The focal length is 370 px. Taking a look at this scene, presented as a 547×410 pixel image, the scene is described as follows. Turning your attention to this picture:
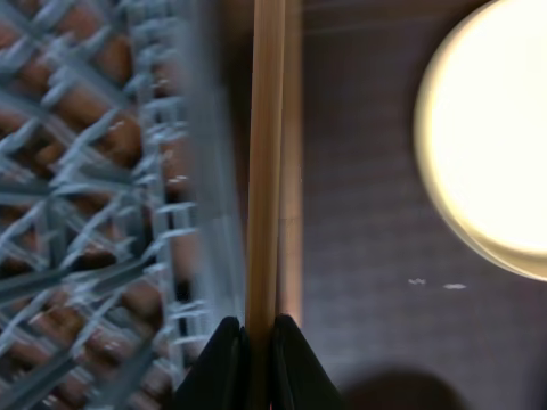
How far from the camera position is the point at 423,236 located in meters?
0.248

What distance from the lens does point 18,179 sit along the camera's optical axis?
0.731ft

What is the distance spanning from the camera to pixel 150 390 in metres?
0.229

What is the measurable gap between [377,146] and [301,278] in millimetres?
100

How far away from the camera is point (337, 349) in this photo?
243mm

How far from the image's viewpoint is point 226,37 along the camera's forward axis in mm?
241

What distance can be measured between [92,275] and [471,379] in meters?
0.253

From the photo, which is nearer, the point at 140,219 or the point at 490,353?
the point at 140,219

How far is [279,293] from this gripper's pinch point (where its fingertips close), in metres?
0.150

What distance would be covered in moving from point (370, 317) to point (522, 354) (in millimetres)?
103

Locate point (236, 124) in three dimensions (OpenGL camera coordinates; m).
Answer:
(-0.024, 0.052, -0.238)

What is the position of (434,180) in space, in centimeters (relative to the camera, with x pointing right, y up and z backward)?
(10.2, 1.6, -24.1)

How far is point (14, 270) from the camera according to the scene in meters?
0.223

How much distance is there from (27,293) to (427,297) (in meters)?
0.255

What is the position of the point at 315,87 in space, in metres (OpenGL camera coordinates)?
(0.027, 0.078, -0.246)

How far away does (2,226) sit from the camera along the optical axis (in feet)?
0.726

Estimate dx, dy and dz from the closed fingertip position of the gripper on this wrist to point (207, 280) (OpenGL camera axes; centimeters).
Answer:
(-3.5, -1.3, -13.4)

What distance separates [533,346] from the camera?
250 millimetres

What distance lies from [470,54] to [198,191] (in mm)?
193

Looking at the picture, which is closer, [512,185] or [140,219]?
[140,219]

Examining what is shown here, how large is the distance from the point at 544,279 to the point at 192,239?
0.222 m

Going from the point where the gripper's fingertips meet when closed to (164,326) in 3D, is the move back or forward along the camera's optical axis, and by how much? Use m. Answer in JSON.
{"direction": "forward", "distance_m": 0.134}

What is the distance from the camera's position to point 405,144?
9.76 inches

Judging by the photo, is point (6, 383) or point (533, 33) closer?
point (6, 383)

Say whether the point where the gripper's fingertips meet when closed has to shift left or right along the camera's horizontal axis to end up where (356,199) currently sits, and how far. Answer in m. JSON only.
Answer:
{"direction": "right", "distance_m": 0.060}
